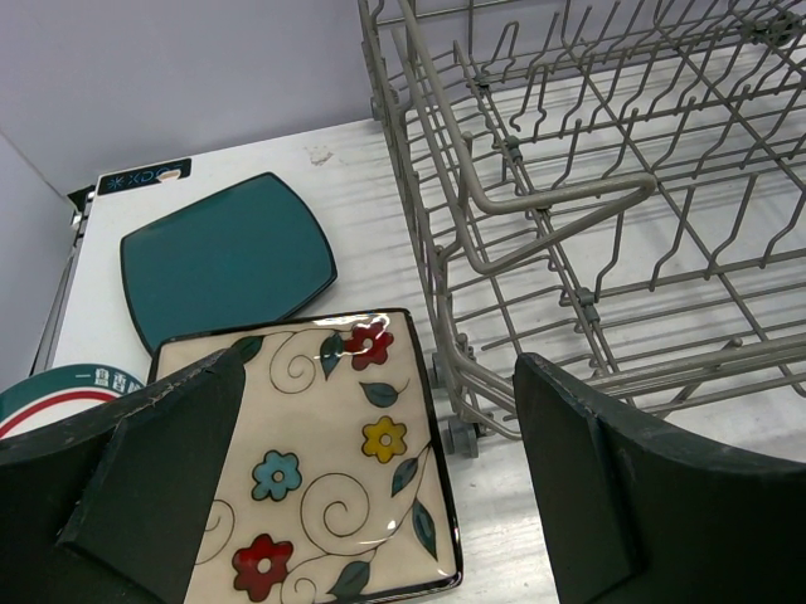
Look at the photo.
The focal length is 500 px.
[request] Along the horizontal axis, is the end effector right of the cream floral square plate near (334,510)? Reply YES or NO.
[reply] YES
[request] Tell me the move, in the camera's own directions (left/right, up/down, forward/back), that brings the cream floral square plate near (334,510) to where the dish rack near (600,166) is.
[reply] right by 0.244 m, up by 0.275 m and forward by 0.157 m
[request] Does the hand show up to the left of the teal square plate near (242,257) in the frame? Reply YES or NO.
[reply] NO
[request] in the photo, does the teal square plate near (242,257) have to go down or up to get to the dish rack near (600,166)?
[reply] up
